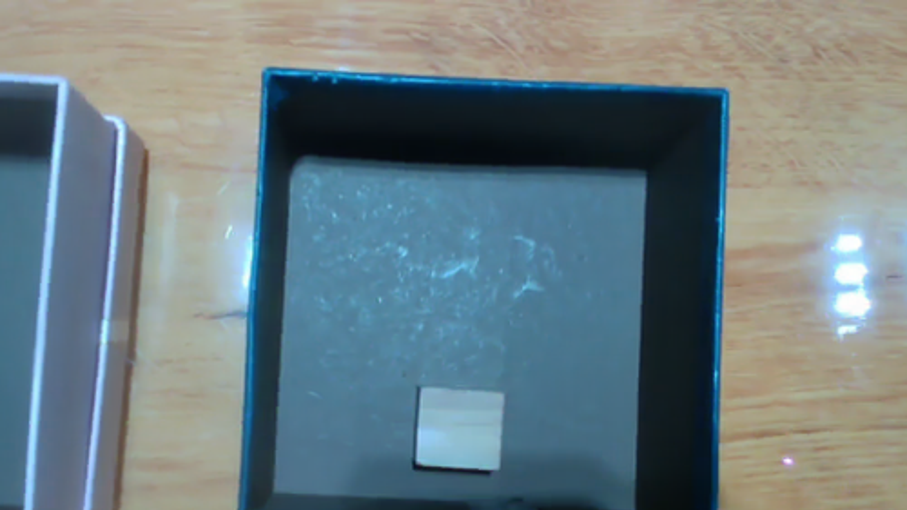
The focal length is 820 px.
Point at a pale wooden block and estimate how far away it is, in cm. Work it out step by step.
Location: (459, 414)
Endpoints: (418, 426), (501, 432)
Apparent size = √((501 − 418)² + (432 − 426)²) = 83 px
Actual size ≈ 3.0 cm
Depth = focal length × actual size / apparent size = 820 × 3.0 / 83 = 29.6 cm
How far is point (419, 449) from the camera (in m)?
0.290
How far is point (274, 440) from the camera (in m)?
0.317
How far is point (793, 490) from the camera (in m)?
0.329
